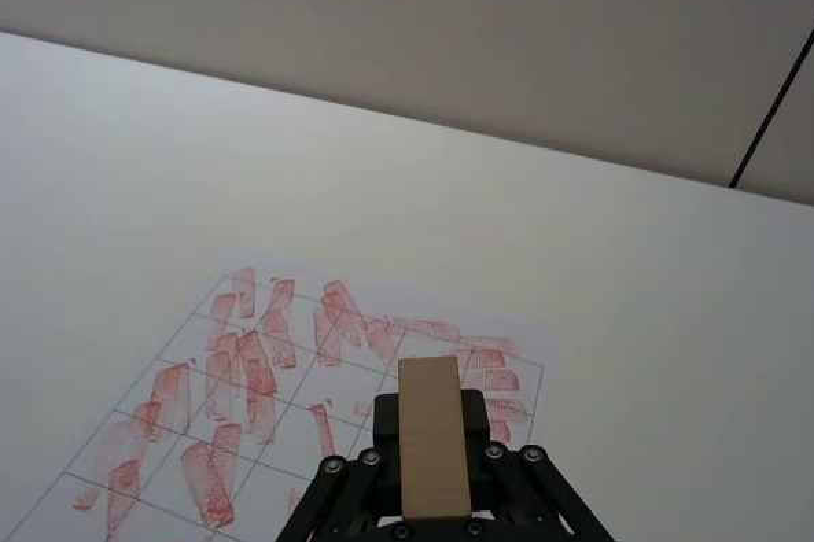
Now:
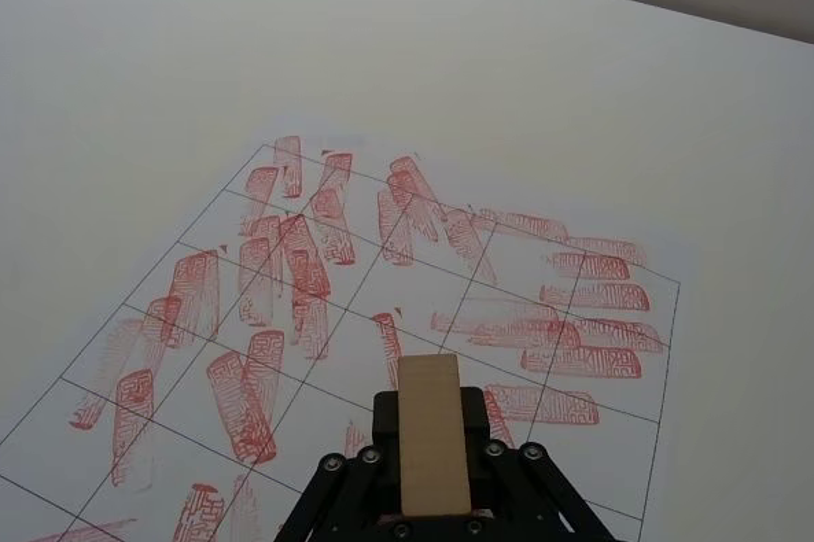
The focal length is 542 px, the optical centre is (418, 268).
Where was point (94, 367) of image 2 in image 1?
[91, 461]
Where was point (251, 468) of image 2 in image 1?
[216, 531]
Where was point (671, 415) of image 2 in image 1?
hidden
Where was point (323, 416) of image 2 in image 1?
[271, 487]
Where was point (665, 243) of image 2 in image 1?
[532, 336]
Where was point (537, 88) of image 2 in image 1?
[438, 219]
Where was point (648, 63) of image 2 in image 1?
[524, 194]
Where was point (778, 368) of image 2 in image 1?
[616, 427]
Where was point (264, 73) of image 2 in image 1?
[225, 217]
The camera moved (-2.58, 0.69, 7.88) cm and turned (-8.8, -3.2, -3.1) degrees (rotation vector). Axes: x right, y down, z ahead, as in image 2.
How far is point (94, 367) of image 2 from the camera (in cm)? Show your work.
In image 1: (91, 461)
Lens distortion: small
With the camera's turn undone = (91, 461) rotated by (8.8, 3.2, 3.1) degrees = (135, 351)
Shift in x = 135 − 94 = 41 px
Pixels from centre = 135 − 418 = -283 px
Depth = (focal length × move right − pixels from centre × move ahead) ÷ shift = (542 × (-2.58) − (-283) × 7.88) ÷ 41 = (-1398.36 − (-2230.04)) ÷ 41 = 831.68 ÷ 41 = 20.3 cm
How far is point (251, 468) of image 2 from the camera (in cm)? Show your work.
In image 1: (216, 531)
Lens distortion: small
With the camera's turn undone = (216, 531) rotated by (8.8, 3.2, 3.1) degrees = (250, 421)
Shift in y = 421 − 468 = -47 px
Pixels from centre = 421 − 268 = 153 px
Depth = (focal length × move down − pixels from centre × move ahead) ÷ shift = (542 × 0.69 − 153 × 7.88) ÷ (-47) = (373.98 − 1205.64) ÷ (-47) = -831.66 ÷ (-47) = 17.7 cm
